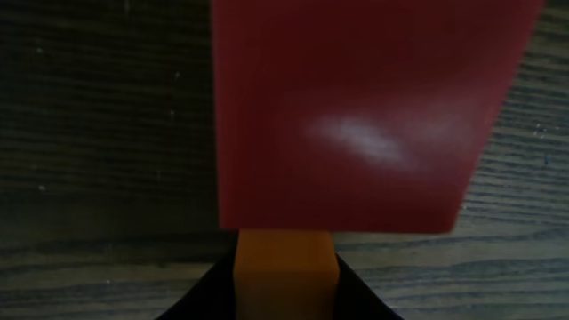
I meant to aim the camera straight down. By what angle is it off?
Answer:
25°
